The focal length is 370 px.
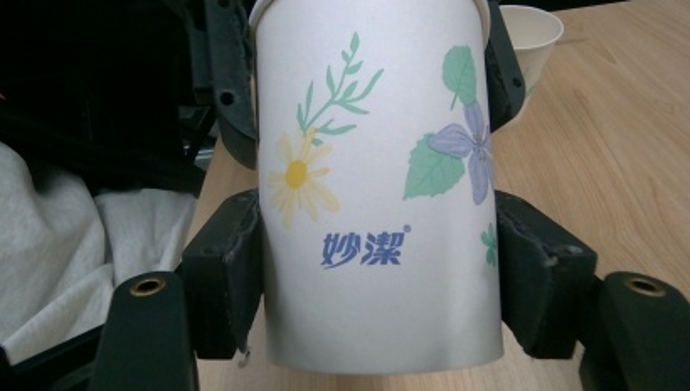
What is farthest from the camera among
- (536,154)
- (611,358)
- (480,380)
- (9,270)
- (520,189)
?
(536,154)

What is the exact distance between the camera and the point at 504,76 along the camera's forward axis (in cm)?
10.9

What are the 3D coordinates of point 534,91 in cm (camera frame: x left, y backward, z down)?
(-17.9, -34.7, -9.8)

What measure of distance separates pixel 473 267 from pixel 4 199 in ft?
0.928

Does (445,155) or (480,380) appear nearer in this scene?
(445,155)

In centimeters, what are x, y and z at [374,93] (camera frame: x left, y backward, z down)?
(-0.6, -7.1, -2.0)

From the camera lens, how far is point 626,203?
25.5 centimetres

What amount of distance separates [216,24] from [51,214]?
0.236 meters

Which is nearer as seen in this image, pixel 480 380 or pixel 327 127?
pixel 327 127

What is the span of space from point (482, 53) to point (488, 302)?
0.056 meters

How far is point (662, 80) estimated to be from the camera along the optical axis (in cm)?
33.8

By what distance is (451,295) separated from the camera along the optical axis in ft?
0.230

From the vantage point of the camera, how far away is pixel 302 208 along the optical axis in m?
0.073

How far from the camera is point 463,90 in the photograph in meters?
0.075

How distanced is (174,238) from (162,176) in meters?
0.060

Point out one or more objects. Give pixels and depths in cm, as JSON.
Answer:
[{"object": "single upright cup", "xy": [530, 32], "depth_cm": 29.6}]

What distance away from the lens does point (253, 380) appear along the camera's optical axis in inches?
8.13

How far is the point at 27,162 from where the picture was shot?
0.255m
